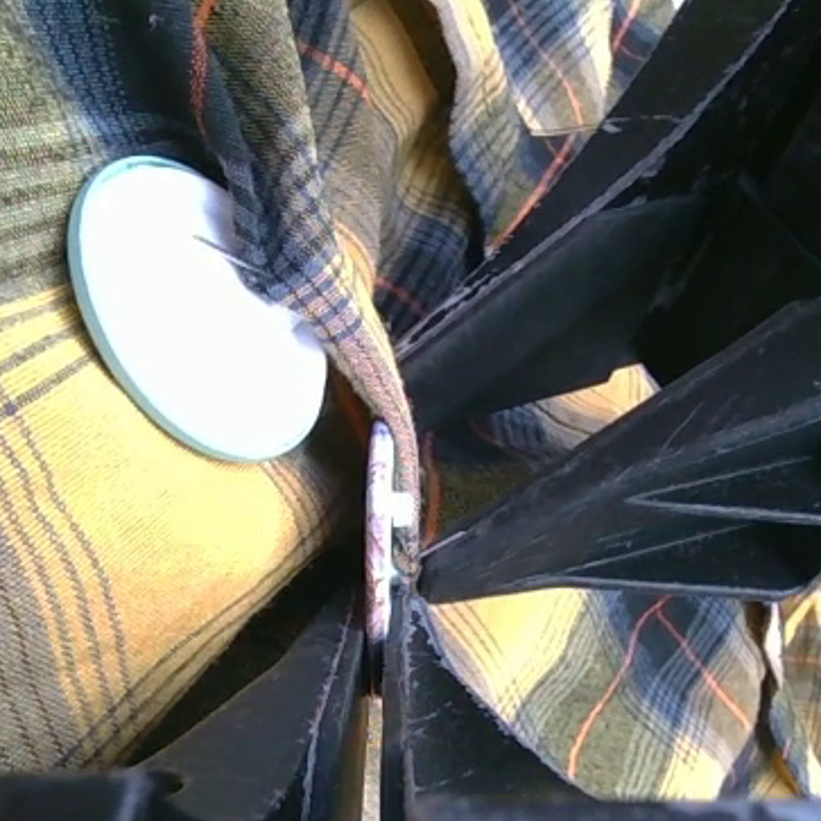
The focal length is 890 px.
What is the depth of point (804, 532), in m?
0.170
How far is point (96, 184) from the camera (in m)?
0.107
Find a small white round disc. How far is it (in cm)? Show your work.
Position in the image: (215, 360)
Opposite edges: (100, 173), (276, 455)
Size in the image = √((276 − 100)² + (455 − 173)²) = 332 px
Real size ≈ 4.2 cm
Distance = focal length × real size / size in the image = 890 × 4.2 / 332 = 11.3 cm
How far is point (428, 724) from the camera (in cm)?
9.2
